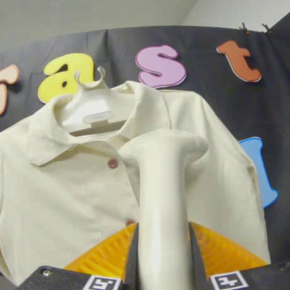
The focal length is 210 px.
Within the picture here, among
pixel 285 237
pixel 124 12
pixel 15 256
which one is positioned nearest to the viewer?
pixel 15 256

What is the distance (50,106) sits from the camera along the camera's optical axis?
0.990ft

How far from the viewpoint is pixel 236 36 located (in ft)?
3.04

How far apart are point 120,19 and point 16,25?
1.20 m

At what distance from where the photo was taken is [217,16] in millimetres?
1558

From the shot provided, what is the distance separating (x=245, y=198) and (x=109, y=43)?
34.36 inches

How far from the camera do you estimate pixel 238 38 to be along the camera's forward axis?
0.92 m

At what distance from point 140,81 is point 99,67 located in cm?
17.4

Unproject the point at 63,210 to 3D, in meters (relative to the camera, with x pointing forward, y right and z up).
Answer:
(0.251, -0.111, -0.101)

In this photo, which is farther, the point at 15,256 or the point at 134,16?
the point at 134,16

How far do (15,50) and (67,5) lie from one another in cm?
134.5

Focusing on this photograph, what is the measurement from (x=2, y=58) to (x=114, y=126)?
870 mm

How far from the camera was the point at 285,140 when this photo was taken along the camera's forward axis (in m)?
0.71

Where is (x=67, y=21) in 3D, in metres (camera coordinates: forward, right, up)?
(1.732, -0.878, 1.492)

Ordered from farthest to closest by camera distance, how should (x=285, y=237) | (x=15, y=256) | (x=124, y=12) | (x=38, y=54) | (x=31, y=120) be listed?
(x=124, y=12) → (x=38, y=54) → (x=285, y=237) → (x=31, y=120) → (x=15, y=256)

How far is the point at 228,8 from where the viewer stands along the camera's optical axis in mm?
1375

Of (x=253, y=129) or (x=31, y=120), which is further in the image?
(x=253, y=129)

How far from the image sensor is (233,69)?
0.83m

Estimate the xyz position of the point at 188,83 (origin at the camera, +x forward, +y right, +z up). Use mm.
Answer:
(788, 174, 285)

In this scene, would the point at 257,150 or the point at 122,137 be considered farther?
the point at 257,150

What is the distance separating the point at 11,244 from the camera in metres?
0.22

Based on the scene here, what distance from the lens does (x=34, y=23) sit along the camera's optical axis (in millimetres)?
1560

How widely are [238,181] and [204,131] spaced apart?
0.11 m
